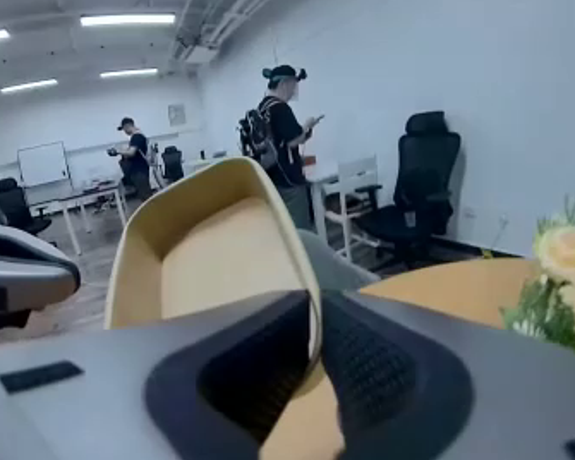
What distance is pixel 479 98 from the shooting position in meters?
1.28

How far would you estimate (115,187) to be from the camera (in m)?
3.08

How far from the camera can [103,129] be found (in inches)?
187.64

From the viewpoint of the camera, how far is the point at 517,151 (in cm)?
121.6

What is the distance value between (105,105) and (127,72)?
96.1cm

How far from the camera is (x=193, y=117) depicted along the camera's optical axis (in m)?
5.33

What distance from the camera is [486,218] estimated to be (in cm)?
159.4

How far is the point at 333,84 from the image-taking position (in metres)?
2.34

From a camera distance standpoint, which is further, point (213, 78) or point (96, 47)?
point (213, 78)

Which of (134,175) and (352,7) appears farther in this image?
(134,175)

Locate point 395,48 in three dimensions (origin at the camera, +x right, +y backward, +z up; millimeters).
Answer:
(876, -1634, 1441)

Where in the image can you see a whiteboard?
(43, 163)

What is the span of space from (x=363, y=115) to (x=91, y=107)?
5649 millimetres

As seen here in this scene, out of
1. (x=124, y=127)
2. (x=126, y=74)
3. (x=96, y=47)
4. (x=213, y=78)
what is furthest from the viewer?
(x=213, y=78)

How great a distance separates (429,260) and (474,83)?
1375 mm

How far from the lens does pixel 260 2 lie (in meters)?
2.26

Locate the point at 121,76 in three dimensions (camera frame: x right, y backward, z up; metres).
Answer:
(-3.710, -4.453, 3.054)

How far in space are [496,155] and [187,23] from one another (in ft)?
16.24
